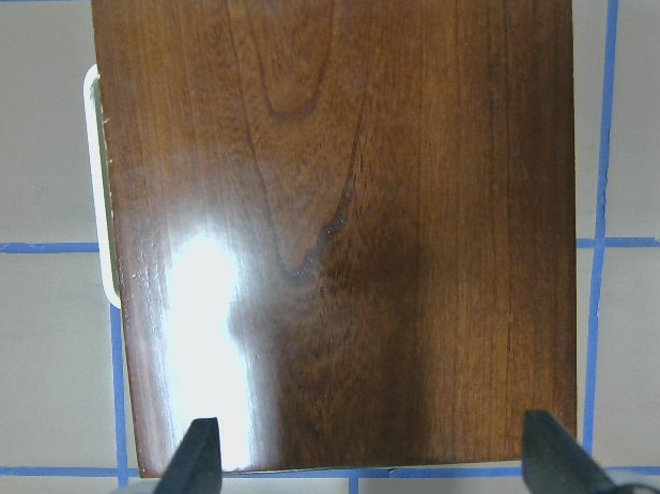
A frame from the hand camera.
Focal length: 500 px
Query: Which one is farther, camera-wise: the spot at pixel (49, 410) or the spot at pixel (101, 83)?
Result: The spot at pixel (49, 410) is the more distant one.
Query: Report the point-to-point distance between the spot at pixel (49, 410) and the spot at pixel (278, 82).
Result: I get 448mm.
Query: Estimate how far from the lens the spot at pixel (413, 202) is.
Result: It's roughly 300mm from the lens.
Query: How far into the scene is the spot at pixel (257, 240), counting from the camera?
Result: Somewhere near 301mm.
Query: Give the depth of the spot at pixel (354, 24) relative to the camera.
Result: It's 286mm away.
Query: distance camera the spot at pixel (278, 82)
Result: I'd estimate 292mm.
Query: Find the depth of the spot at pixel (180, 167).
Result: It's roughly 297mm from the lens.
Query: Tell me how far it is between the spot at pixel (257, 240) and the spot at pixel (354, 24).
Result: Around 137mm.
